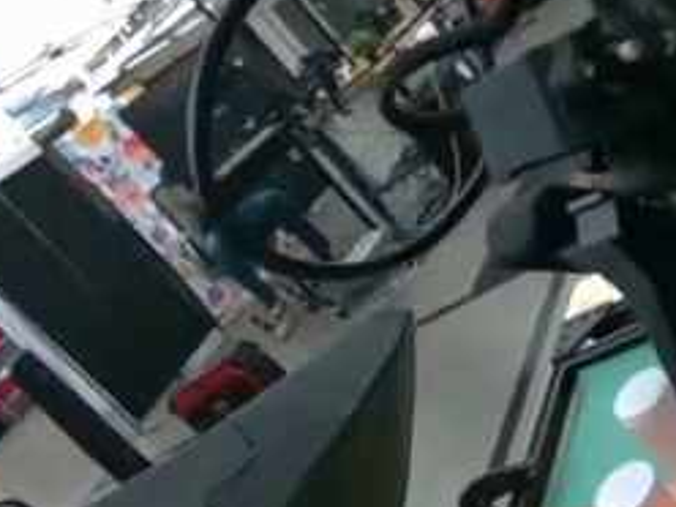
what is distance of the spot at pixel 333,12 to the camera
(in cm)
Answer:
~494.3 cm.
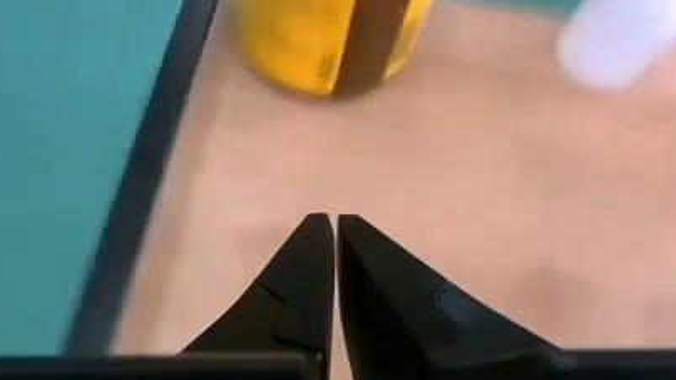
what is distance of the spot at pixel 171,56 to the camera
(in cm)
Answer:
~16.6 cm.
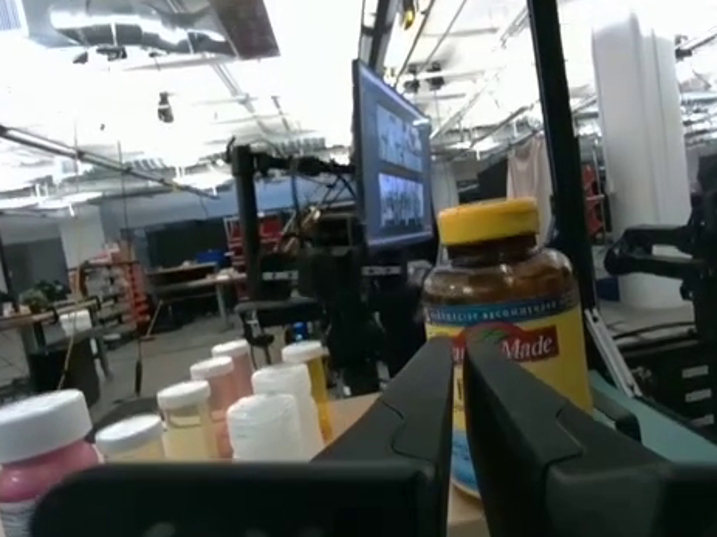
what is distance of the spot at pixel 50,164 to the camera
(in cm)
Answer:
~475.4 cm.
